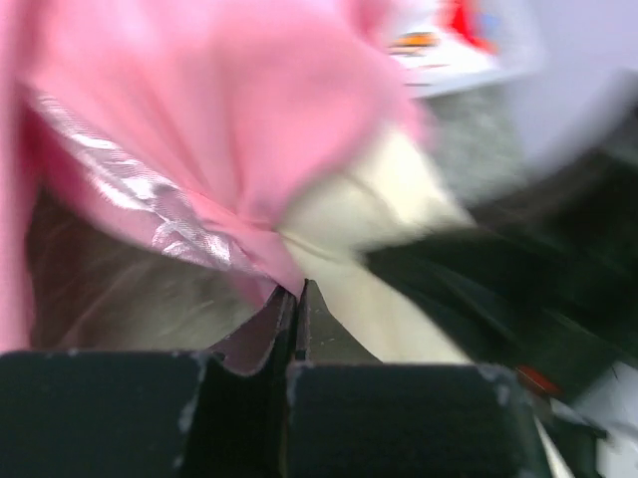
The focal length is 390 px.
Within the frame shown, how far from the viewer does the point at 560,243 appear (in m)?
0.114

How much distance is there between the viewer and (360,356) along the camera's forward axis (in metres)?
0.083

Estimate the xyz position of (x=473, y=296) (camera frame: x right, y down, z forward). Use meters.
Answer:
(0.060, 0.021, 0.149)

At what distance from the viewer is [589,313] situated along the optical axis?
11.3 centimetres

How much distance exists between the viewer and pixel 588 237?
10.7 cm

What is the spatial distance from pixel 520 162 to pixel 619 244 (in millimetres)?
668

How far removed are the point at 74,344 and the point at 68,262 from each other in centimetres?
7.5

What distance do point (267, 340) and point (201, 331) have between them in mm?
325

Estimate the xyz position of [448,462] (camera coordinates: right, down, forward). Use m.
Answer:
(0.010, 0.016, 0.029)

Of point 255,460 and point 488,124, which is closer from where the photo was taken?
point 255,460

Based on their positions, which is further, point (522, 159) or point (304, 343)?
point (522, 159)

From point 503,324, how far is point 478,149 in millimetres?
574

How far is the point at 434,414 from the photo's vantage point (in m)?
0.031

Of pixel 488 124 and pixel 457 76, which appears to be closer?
pixel 457 76

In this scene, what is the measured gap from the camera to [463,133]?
0.636m

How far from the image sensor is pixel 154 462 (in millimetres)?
29

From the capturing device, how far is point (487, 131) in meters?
0.667
